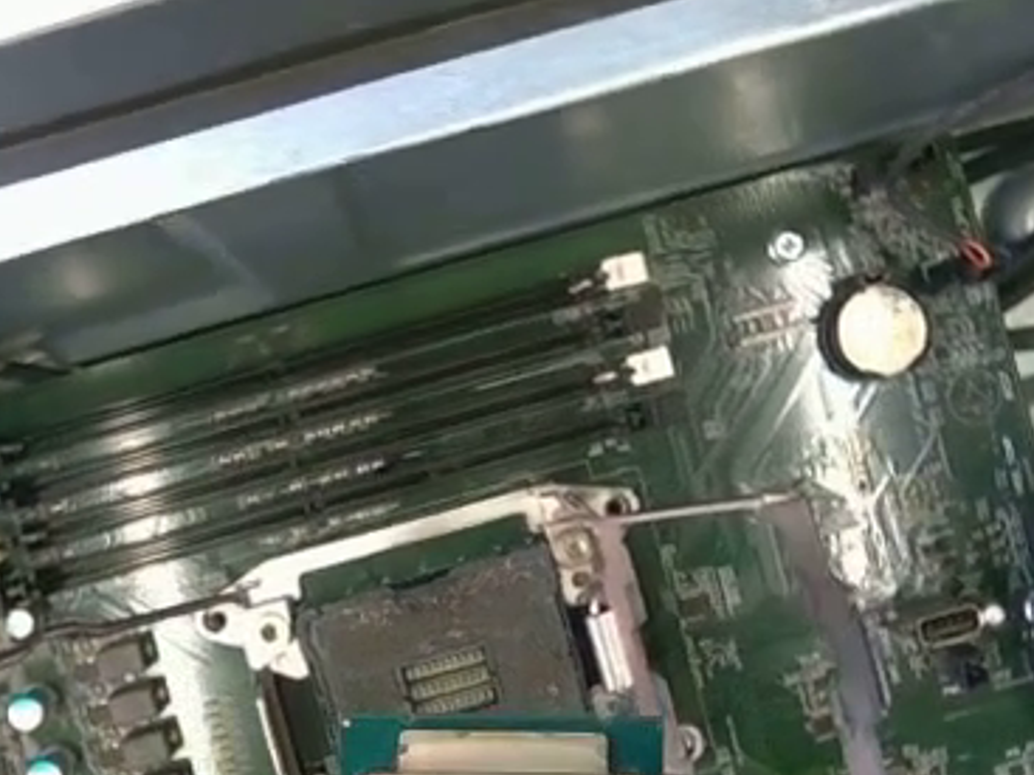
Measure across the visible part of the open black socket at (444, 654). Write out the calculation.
True span ≈ 5.7 cm
Opposite edges: (321, 689), (565, 620)
Span in the image = √((565 − 321)² + (689 − 620)²) = 254 px
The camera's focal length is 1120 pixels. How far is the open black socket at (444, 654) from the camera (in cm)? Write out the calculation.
Depth = focal length × true span / span in the image = 1120 × 5.7 / 254 = 25.1 cm
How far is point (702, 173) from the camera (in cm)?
23.2
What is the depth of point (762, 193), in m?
0.251
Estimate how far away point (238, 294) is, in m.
0.229
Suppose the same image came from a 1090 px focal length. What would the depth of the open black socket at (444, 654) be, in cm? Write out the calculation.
Depth = focal length × true span / span in the image = 1090 × 5.7 / 254 = 24.5 cm
